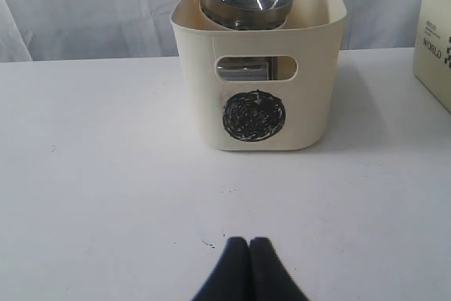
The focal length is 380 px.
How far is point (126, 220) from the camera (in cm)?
35.8
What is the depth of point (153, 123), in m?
0.509
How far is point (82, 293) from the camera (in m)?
0.293
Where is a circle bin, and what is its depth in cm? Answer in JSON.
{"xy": [280, 114], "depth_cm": 40.5}
